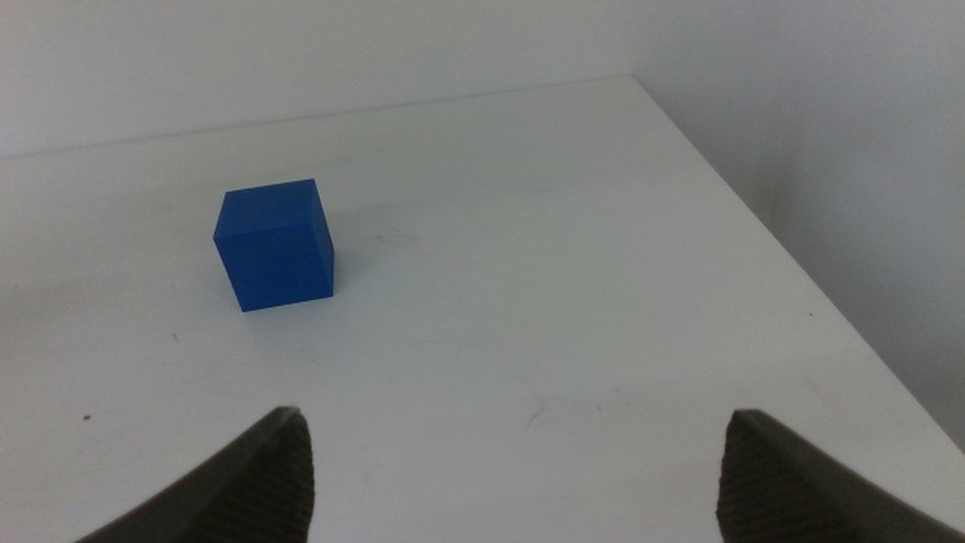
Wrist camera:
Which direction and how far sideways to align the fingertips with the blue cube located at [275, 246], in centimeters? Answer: 11.6 cm to the left
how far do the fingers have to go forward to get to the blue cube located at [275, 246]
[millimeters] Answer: 244 mm
